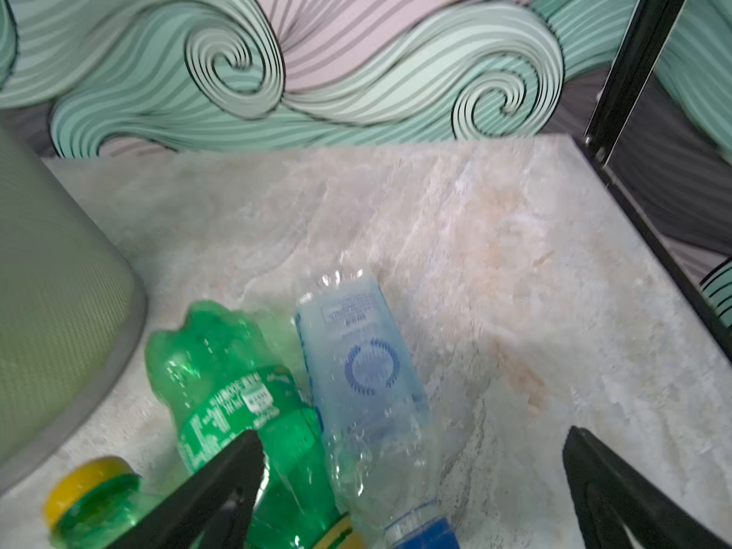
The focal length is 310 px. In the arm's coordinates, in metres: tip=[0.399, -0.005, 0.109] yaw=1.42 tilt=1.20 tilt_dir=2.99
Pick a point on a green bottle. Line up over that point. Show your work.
Green bottle: pixel (226, 387)
Spot straight below the gripper: (404, 502)
Gap right in the picture ≈ -0.092 m
Gap up in the picture ≈ 0.037 m
Picture right, in the arm's axes = (cos(yaw), sin(yaw)) = (cos(1.42), sin(1.42)) = (0.150, 0.989)
Picture up, in the arm's axes = (-sin(yaw), cos(yaw)) = (-0.989, 0.150)
Move = gap right × picture right + gap up × picture up = -0.092 × (0.150, 0.989) + 0.037 × (-0.989, 0.150) = (-0.050, -0.085) m
Target = tip + move = (0.399, -0.005) + (-0.050, -0.085) = (0.349, -0.090) m
Length of the move = √((-0.050)² + (-0.085)²) = 0.099 m
Lined up already (within 0.02 m)? 0.099 ≥ 0.02, so no
